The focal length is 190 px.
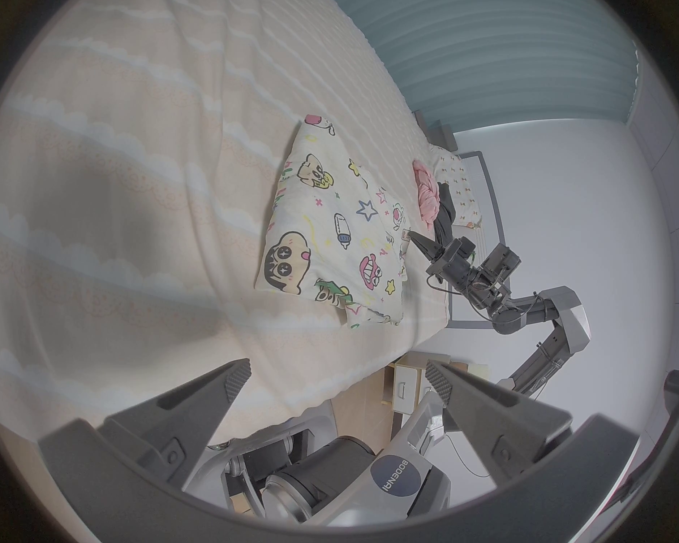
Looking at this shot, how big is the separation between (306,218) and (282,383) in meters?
0.15

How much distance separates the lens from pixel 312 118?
0.582 feet

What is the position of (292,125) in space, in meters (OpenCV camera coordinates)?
(-0.056, -0.174, 0.185)

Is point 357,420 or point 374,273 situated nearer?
point 374,273

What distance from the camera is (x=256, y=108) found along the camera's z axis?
0.475ft

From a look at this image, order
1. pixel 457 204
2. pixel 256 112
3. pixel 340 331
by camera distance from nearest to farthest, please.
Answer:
1. pixel 256 112
2. pixel 340 331
3. pixel 457 204

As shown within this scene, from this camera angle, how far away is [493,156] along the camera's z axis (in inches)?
46.11

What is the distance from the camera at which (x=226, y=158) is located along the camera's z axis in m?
0.13

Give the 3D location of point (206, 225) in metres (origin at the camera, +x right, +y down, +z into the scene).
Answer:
(-0.094, -0.033, 0.113)

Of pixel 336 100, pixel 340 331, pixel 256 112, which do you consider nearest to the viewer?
pixel 256 112

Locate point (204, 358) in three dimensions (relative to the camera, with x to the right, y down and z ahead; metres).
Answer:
(-0.095, 0.061, 0.106)

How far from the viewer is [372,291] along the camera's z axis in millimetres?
228

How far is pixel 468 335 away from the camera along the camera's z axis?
1.16 m

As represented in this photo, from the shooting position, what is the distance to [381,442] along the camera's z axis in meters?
1.30

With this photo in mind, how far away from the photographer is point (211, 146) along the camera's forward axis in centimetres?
11.2

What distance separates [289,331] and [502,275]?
0.36 metres

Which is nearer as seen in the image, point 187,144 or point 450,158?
point 187,144

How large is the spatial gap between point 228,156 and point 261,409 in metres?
0.22

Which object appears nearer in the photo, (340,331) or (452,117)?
(340,331)

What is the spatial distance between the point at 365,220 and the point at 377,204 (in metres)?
0.07

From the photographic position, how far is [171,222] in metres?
0.09

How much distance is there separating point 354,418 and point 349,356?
3.660 feet

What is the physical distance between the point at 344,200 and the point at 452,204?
100.6 centimetres
